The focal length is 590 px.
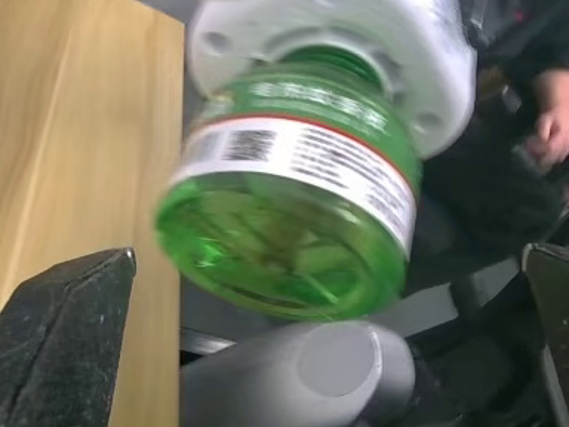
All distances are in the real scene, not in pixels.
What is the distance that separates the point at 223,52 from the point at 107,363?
0.064 m

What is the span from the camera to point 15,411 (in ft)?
0.193

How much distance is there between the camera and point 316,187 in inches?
3.56

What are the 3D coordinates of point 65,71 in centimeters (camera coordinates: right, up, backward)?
(-14.1, 9.1, -37.5)

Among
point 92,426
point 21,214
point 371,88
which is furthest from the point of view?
point 21,214

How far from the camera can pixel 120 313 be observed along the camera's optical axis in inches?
3.62

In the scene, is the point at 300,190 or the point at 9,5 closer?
the point at 300,190

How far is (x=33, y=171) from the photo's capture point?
1.012 feet

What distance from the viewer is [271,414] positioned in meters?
0.433

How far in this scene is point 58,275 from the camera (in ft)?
0.272

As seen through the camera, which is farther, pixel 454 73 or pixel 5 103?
pixel 5 103

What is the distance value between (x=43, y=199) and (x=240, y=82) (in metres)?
0.225

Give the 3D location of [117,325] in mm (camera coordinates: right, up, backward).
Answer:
(-26, -18, -91)

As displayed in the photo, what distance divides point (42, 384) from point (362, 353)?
1.217ft

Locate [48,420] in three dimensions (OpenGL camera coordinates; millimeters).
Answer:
(-27, -23, -65)

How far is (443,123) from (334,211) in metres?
0.044

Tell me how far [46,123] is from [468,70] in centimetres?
28.1

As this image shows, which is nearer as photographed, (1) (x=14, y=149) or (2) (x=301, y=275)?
(2) (x=301, y=275)

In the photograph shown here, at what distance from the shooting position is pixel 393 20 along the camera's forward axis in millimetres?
105

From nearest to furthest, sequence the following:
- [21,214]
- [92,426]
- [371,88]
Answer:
[92,426] → [371,88] → [21,214]

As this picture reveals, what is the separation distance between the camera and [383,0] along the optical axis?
103 millimetres

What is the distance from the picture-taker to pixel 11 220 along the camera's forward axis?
0.926ft
